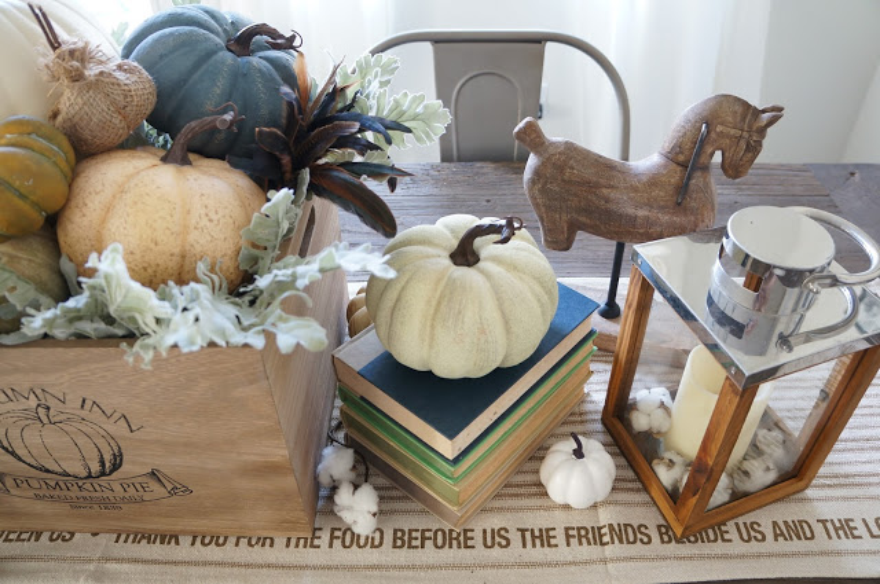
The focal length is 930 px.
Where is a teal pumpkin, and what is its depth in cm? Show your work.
Pixel: (211, 76)
Edge pixels: (139, 26), (283, 124)
Size in pixels = √((283 − 139)² + (124 − 26)²) = 174 px
Real size ≈ 16.1 cm
Depth = focal length × real size ÷ size in pixels = 930 × 16.1 ÷ 174 = 86.1 cm
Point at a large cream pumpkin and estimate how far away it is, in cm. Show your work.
Pixel: (160, 213)
Edge pixels: (61, 210), (253, 213)
Size in pixels = √((253 − 61)² + (213 − 210)²) = 192 px
Real size ≈ 16.0 cm
Depth = focal length × real size ÷ size in pixels = 930 × 16.0 ÷ 192 = 77.5 cm
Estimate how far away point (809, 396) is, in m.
0.875
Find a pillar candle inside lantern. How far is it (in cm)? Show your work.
Pixel: (703, 406)
Edge pixels: (707, 349), (728, 467)
Size in pixels = √((728 − 707)² + (467 − 349)²) = 120 px
Real size ≈ 11.4 cm
Depth = focal length × real size ÷ size in pixels = 930 × 11.4 ÷ 120 = 88.3 cm
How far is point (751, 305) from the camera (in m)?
0.807
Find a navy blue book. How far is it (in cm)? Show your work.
Pixel: (457, 397)
Edge pixels: (360, 397), (589, 331)
Size in pixels = √((589 − 360)² + (397 − 331)²) = 238 px
Real size ≈ 21.9 cm
Depth = focal length × real size ÷ size in pixels = 930 × 21.9 ÷ 238 = 85.6 cm
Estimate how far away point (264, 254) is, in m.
0.784
